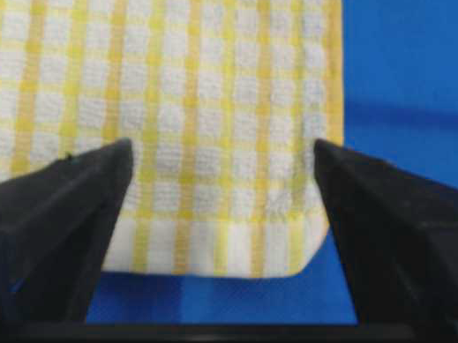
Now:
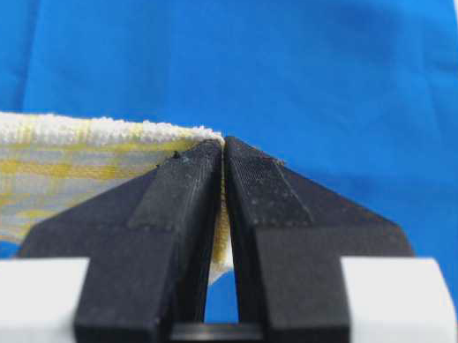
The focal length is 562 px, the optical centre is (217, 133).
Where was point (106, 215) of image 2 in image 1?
on the gripper
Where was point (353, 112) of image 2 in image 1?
out of view
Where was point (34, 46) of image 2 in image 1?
out of view
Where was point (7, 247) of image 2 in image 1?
out of view
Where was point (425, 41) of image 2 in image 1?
out of view
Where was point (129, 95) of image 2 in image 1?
out of view
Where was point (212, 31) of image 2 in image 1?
out of view
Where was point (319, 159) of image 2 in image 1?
out of view
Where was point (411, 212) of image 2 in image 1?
out of view
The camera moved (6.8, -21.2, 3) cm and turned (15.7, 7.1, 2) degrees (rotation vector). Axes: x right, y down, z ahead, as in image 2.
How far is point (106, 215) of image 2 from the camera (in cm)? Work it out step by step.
Match in image 1: it moves with the camera, so can't triangulate
Estimated depth ≈ 8.5 cm
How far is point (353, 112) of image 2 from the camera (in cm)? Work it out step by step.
Match in image 1: out of view, so can't triangulate
Estimated depth ≈ 37.0 cm
